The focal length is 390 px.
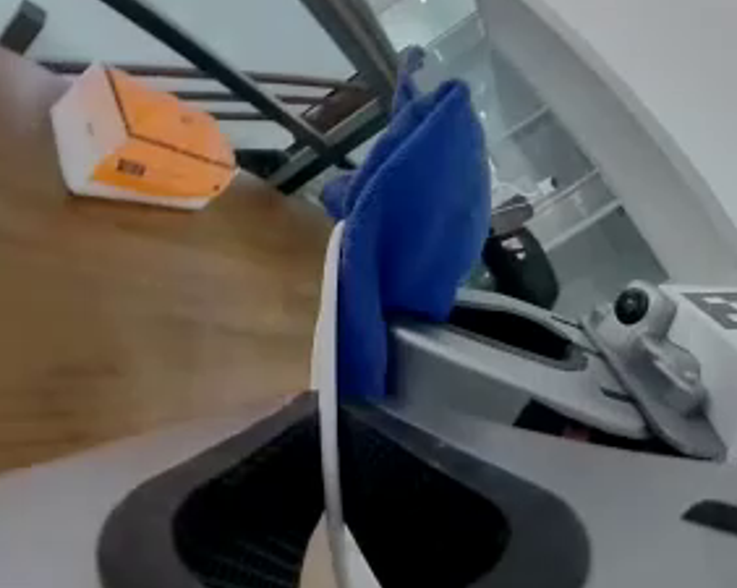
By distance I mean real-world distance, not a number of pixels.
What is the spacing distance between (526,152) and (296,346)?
4189mm

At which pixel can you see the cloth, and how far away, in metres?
[416, 215], 0.128 metres

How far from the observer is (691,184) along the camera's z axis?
6.212 feet

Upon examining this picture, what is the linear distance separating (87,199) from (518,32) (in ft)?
15.098

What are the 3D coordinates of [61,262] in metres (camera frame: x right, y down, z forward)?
(-0.214, -0.013, 0.230)

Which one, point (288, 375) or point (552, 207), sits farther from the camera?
point (552, 207)

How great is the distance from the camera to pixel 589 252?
3.723m

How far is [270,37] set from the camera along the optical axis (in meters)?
1.991

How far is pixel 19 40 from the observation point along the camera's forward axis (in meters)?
1.189

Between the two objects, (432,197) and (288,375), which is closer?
(432,197)

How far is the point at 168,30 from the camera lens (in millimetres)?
397

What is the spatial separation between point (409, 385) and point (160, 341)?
0.235 meters

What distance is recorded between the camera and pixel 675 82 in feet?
5.891

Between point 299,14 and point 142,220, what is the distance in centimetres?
224.0

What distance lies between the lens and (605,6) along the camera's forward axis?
6.340 ft

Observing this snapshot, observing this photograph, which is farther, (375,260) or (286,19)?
(286,19)

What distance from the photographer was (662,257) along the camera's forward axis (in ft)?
11.070

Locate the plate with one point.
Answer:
(333, 388)

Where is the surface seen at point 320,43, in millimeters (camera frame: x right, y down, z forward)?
(-290, -1610, 2190)
